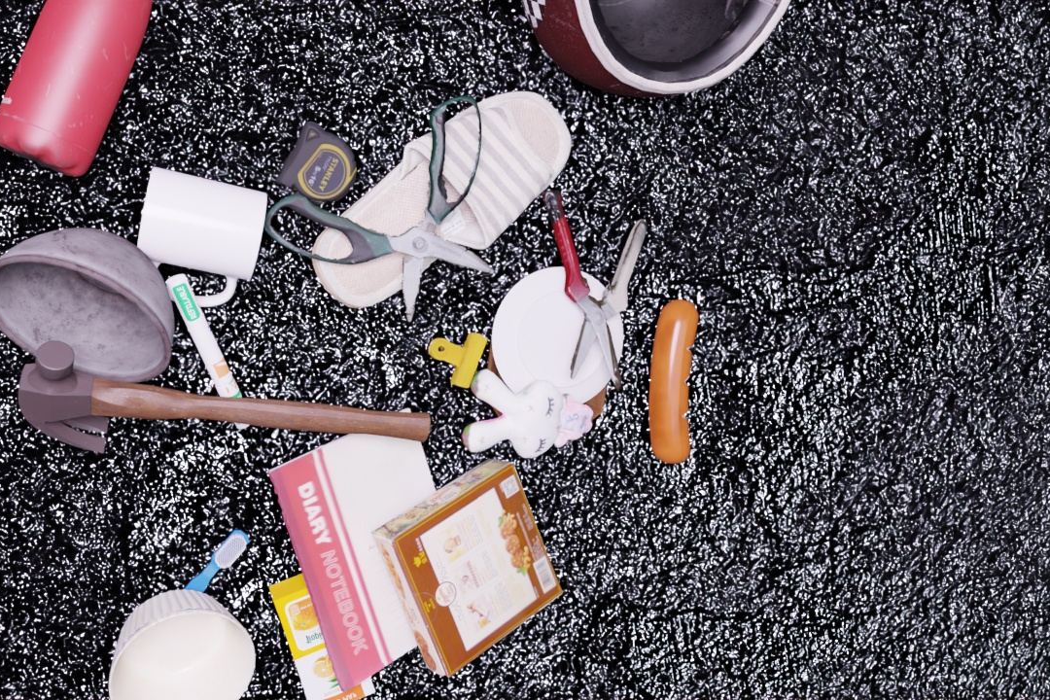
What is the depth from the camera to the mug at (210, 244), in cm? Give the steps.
Edge pixels: (226, 183), (198, 306)
Physical size parallel to the image plane ≈ 10.4 cm
Size in the image = √((226 − 198)² + (306 − 183)²) = 126 px
Focal length ≈ 890 px
Distance = focal length × physical size / size in the image = 890 × 10.4 / 126 = 73.5 cm
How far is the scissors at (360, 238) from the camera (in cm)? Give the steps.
Edge pixels: (266, 232), (478, 105)
Physical size parallel to the image plane ≈ 21.2 cm
Size in the image = √((478 − 266)² + (232 − 105)²) = 247 px
Distance = focal length × physical size / size in the image = 890 × 21.2 / 247 = 76.4 cm
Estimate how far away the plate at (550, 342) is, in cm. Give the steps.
Edge pixels: (560, 267), (560, 392)
Physical size parallel to the image plane ≈ 11.7 cm
Size in the image = 392 − 267 = 125 px
Distance = focal length × physical size / size in the image = 890 × 11.7 / 125 = 83.3 cm
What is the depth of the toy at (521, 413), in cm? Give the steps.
Edge pixels: (464, 429), (591, 428)
Physical size parallel to the image plane ≈ 11.6 cm
Size in the image = √((591 − 464)² + (429 − 428)²) = 127 px
Distance = focal length × physical size / size in the image = 890 × 11.6 / 127 = 81.3 cm
